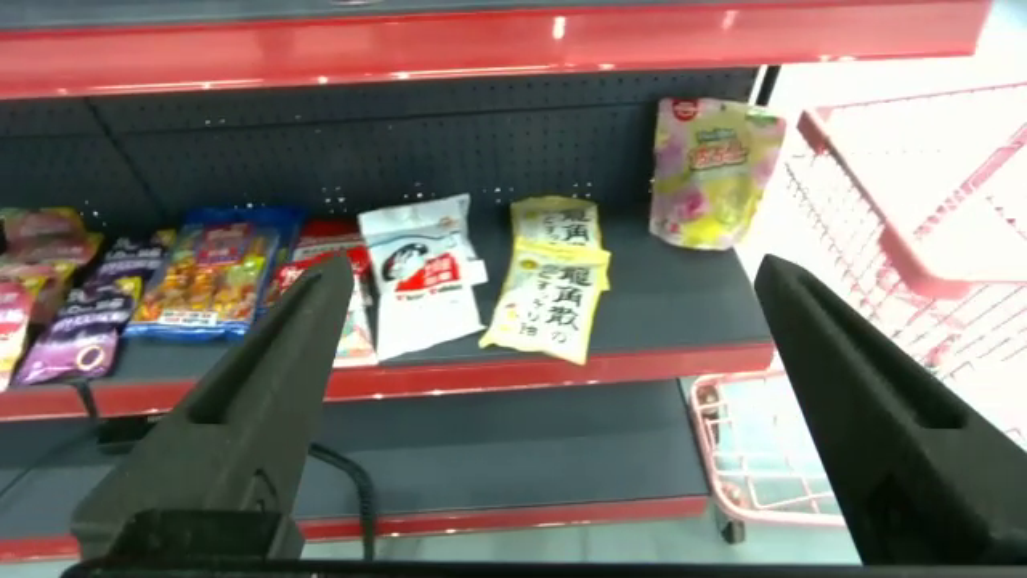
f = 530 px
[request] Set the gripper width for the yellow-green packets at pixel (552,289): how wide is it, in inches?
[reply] About 4.9 in.
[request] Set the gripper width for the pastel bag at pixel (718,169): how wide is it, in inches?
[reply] About 6.1 in.
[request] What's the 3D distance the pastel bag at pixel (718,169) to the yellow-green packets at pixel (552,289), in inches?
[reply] 11.1 in or so.
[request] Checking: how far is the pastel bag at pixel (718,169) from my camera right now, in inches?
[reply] It's 28.5 in away.
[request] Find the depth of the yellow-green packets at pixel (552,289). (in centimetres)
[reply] It's 70.5 cm away.
